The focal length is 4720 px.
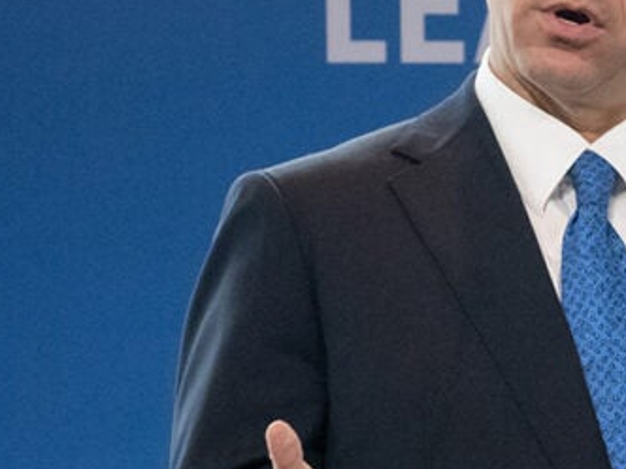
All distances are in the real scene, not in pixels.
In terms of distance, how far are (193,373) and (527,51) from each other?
0.52 meters

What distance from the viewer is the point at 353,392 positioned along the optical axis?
14.5ft

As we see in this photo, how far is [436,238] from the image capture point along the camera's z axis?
4562 millimetres

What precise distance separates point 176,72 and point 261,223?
316 cm

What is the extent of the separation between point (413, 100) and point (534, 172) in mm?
2994

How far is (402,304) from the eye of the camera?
176 inches

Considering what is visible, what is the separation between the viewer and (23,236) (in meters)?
7.63

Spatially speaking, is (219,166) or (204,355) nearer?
(204,355)

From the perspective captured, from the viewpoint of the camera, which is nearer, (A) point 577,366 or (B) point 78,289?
(A) point 577,366

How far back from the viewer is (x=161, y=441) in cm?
761

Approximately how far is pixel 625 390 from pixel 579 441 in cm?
10

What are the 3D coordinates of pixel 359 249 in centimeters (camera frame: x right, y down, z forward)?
(4, 1, 453)

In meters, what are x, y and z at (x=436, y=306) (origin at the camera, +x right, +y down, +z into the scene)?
(0.12, 0.07, 4.48)

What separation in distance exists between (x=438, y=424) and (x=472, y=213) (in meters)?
0.28

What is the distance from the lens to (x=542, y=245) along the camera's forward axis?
4620 millimetres

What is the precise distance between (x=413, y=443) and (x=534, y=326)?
16 cm

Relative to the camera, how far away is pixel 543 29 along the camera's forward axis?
4732mm

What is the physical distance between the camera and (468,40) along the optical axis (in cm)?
773

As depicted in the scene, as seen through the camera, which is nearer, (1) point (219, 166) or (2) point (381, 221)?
(2) point (381, 221)

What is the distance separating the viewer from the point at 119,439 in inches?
299

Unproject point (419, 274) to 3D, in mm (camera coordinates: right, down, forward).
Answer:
(102, 38, 4519)
